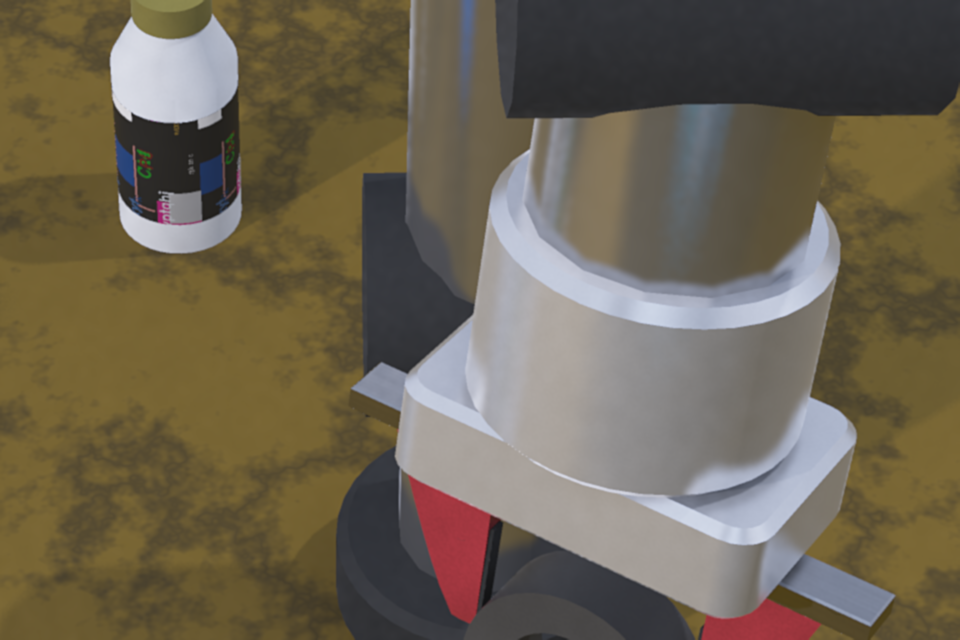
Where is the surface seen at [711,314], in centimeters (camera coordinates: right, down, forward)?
(4.6, -0.1, 66.1)

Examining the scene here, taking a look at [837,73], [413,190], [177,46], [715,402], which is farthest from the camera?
[177,46]

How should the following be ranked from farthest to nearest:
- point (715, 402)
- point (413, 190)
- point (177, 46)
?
1. point (177, 46)
2. point (413, 190)
3. point (715, 402)

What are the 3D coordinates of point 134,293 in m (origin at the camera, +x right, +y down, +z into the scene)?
(-0.132, -0.010, 1.277)

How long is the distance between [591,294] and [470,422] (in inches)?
2.19

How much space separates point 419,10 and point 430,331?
11.6cm

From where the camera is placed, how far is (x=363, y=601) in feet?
3.719

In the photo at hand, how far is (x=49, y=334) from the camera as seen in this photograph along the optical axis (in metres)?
1.260

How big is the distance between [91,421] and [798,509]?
1.881ft

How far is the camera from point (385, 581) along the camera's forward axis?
113.3 cm

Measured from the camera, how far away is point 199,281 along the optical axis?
128.3cm

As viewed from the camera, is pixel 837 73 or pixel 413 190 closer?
pixel 837 73

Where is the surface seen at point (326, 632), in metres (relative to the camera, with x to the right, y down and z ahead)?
(-0.053, 0.109, 1.161)

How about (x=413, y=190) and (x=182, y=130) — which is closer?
(x=413, y=190)

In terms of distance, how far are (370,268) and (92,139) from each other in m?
0.334

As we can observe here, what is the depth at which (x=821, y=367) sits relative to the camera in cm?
126.0

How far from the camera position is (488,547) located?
2.473 feet

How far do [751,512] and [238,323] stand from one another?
1.967ft

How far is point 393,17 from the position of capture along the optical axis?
1.398 metres

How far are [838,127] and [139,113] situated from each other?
295 millimetres

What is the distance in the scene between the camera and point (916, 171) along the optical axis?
1340mm

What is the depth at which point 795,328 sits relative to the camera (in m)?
0.673

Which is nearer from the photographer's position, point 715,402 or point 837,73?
point 837,73
